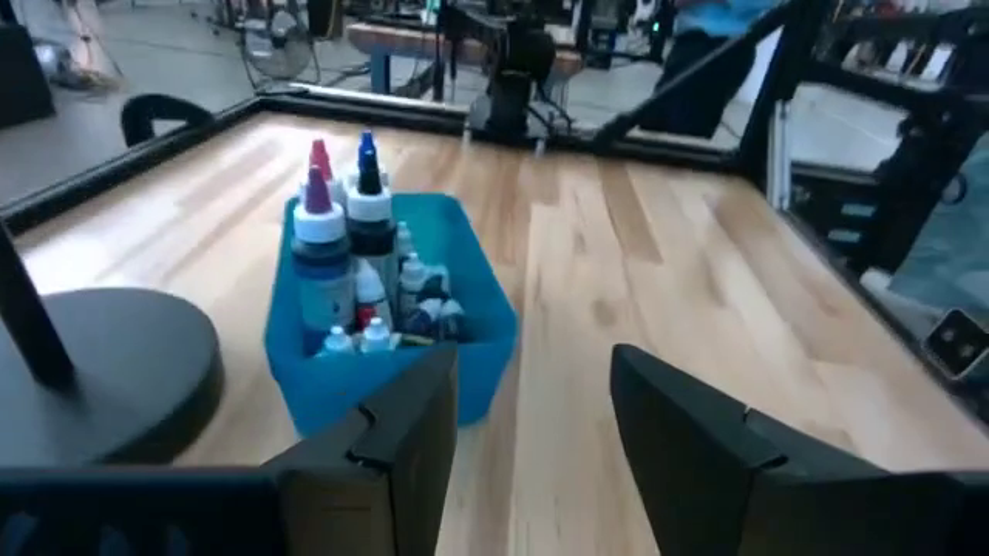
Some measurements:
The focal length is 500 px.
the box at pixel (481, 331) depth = 32 centimeters
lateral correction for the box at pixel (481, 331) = left
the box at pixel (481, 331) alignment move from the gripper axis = left by 2 centimeters / down by 8 centimeters
